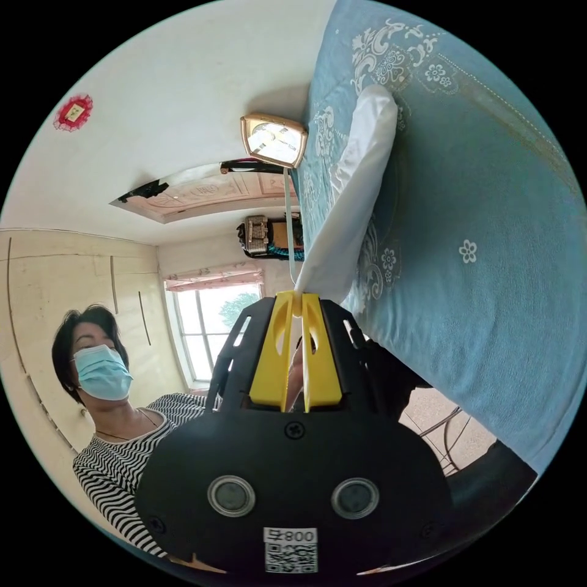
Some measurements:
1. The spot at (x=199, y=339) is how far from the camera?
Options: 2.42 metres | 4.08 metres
4.08 metres
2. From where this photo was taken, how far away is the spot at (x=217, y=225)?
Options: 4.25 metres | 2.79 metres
2.79 metres
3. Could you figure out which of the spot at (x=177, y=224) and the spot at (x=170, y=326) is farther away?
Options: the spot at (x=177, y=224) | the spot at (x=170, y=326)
the spot at (x=170, y=326)
